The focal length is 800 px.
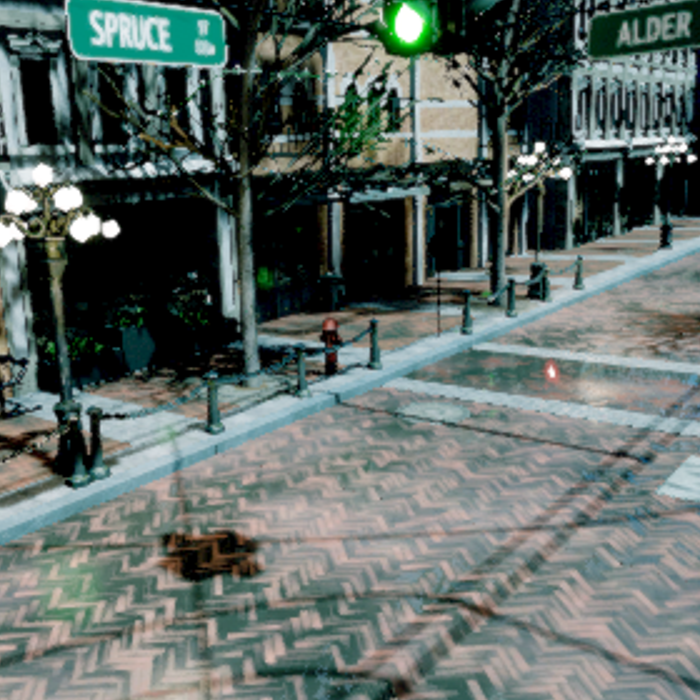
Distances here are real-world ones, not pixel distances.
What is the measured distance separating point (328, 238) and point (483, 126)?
851 cm

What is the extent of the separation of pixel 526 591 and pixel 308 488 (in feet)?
9.68

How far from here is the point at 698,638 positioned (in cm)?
652

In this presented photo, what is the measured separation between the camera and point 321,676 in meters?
5.90

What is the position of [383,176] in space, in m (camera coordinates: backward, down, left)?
(-13.31, -2.84, -0.45)

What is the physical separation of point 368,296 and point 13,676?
16.8 m

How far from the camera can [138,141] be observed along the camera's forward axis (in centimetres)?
1464

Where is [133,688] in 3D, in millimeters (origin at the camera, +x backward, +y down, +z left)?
(-5666, 2471, 1601)

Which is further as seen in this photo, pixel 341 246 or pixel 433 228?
pixel 433 228

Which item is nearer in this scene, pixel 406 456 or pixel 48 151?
pixel 406 456

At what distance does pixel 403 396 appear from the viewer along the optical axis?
12.9 meters

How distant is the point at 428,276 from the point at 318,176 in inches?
498

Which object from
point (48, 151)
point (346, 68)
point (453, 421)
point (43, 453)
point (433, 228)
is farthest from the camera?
point (433, 228)

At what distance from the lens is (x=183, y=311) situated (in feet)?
52.7

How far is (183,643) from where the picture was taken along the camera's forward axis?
624cm

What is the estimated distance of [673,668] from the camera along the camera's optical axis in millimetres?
6140

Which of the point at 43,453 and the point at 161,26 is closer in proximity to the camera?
the point at 161,26

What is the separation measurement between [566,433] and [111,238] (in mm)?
8497

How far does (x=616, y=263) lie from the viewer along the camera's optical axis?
26.2 m

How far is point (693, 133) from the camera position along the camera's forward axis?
41373 millimetres

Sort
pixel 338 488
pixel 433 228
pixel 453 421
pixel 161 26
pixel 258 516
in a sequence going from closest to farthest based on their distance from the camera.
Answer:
pixel 161 26 < pixel 258 516 < pixel 338 488 < pixel 453 421 < pixel 433 228

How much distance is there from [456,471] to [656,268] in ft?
58.2

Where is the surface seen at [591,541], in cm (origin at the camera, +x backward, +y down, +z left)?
(-807, 181, -220)
